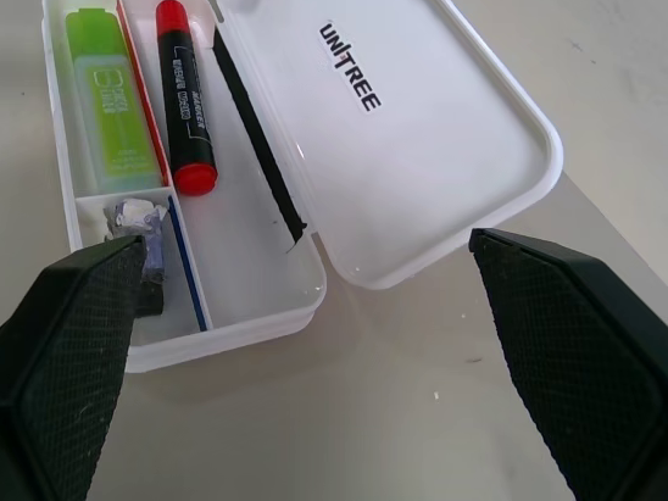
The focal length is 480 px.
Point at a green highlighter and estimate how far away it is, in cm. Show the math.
Location: (122, 152)
Endpoints: (80, 105), (137, 94)
Size in pixels = √((137 − 80)² + (105 − 94)²) = 58 px
Physical size ≈ 2.4 cm
Distance = focal length × physical size / size in pixels = 480 × 2.4 / 58 = 19.9 cm
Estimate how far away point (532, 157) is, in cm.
14.8
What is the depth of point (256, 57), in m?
0.240
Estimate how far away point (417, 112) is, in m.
0.176
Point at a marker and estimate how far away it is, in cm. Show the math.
Location: (193, 165)
Endpoints: (165, 100), (200, 94)
Size in pixels = √((200 − 165)² + (100 − 94)²) = 36 px
Physical size ≈ 1.6 cm
Distance = focal length × physical size / size in pixels = 480 × 1.6 / 36 = 21.3 cm
